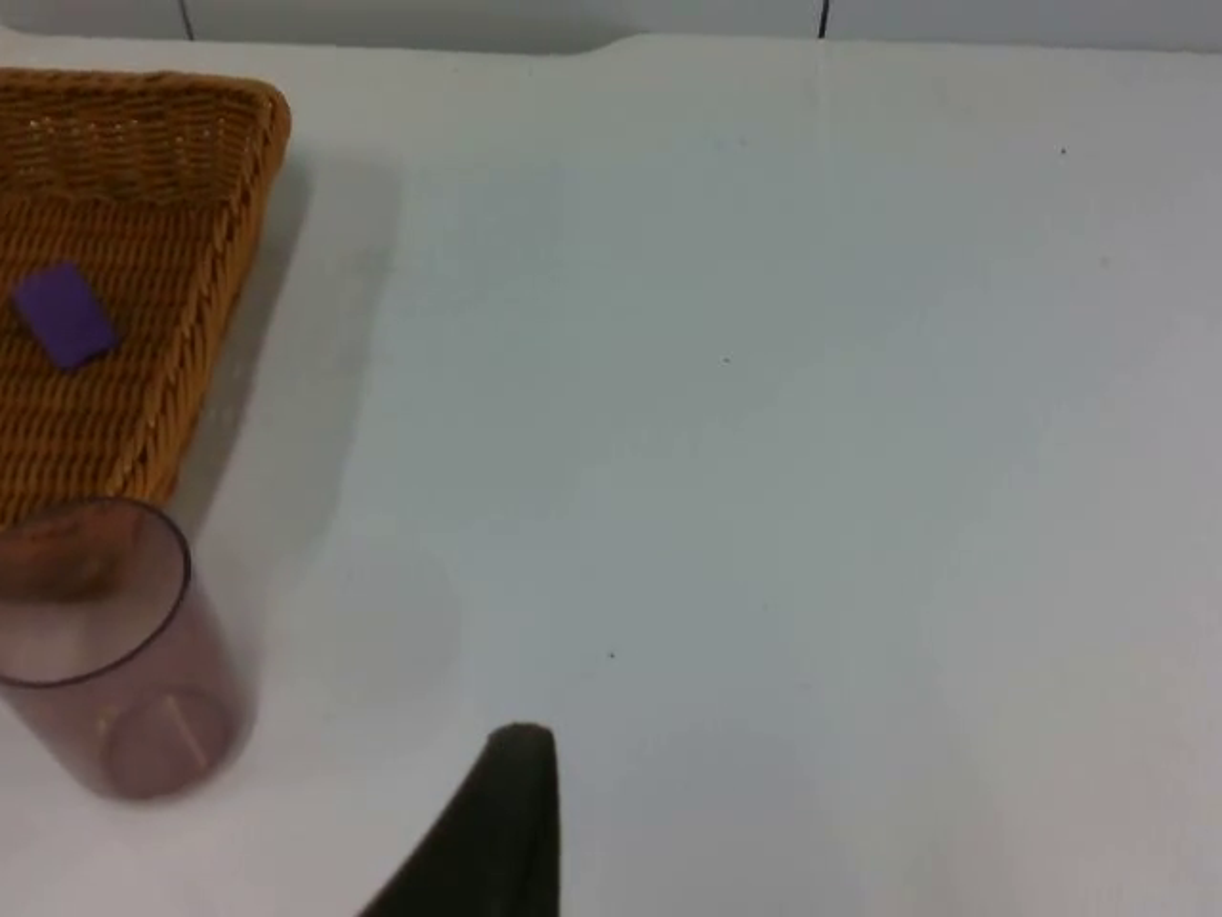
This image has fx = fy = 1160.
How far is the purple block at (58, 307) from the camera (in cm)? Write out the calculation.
True span ≈ 4.3 cm
Opposite edges: (39, 274), (89, 360)
Apparent span = √((89 − 39)² + (360 − 274)²) = 99 px
Distance = focal length × true span ÷ apparent span = 1160 × 4.3 ÷ 99 = 50.4 cm
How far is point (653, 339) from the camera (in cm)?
55.5
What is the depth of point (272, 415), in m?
0.52
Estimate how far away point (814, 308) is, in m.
0.57
